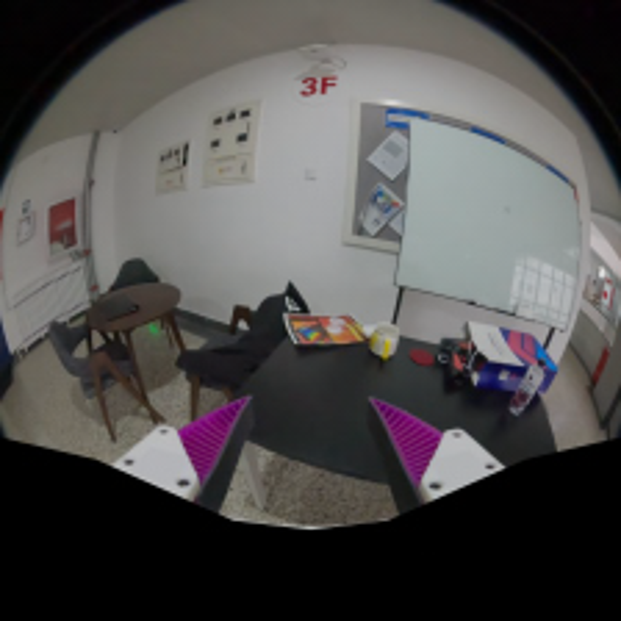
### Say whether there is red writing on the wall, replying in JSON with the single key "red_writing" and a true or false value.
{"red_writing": true}

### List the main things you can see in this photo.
There are two dark tables, some chairs, a whiteboard, a pinboard, wall posters, a mug, a colourful magazine and a box.

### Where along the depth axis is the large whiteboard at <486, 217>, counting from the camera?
0.85 m

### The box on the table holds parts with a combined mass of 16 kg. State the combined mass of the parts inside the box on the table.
16 kg

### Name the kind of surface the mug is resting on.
A black tabletop

